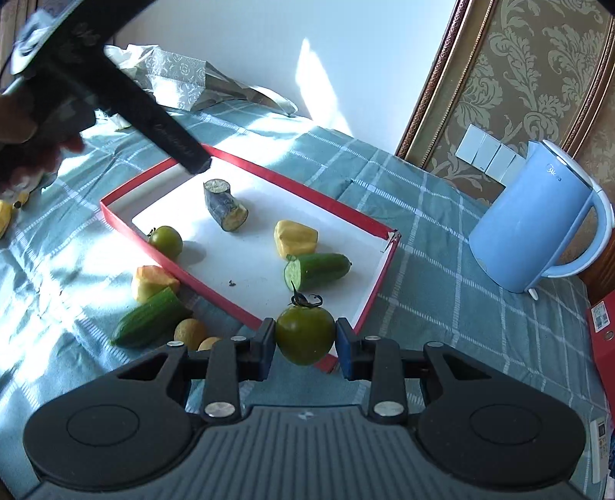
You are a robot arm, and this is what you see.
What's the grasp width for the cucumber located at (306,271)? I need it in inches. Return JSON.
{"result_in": 1.2}

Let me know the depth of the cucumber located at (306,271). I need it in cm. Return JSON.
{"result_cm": 27.3}

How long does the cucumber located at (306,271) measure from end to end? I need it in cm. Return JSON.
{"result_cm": 6.9}

